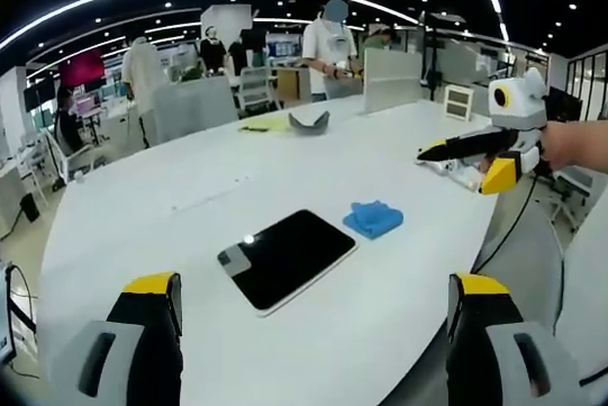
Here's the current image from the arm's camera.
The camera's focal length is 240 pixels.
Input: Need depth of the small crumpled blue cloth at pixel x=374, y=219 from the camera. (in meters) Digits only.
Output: 0.488
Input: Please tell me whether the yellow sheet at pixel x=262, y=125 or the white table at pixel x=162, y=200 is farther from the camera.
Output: yellow sheet
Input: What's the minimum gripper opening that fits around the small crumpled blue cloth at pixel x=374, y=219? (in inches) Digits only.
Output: 4.0
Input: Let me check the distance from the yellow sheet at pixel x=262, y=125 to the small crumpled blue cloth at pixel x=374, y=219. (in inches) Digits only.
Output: 31.6
